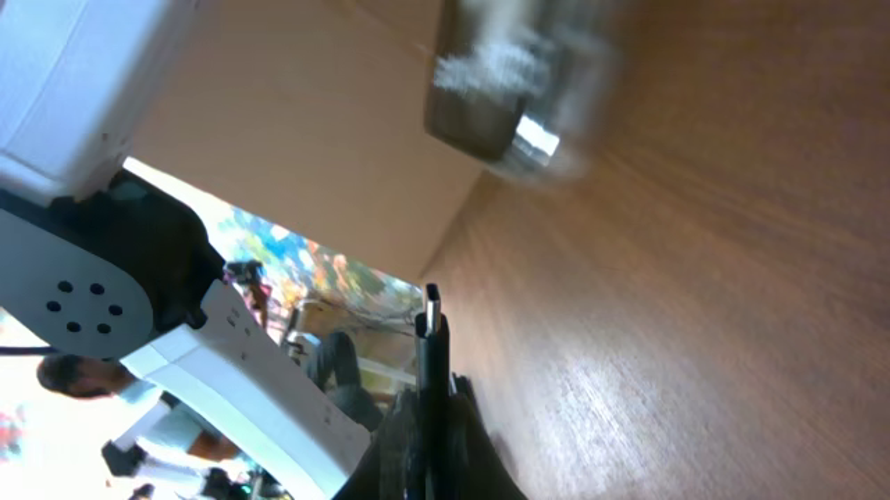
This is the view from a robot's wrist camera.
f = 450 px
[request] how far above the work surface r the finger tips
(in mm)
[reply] approximately 243mm
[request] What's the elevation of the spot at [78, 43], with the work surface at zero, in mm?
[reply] approximately 391mm
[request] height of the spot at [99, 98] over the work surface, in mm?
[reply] approximately 379mm
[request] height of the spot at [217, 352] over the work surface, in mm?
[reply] approximately 290mm
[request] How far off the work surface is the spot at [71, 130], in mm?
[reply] approximately 386mm
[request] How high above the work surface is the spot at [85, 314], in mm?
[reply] approximately 355mm
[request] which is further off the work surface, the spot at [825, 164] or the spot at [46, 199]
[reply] the spot at [46, 199]
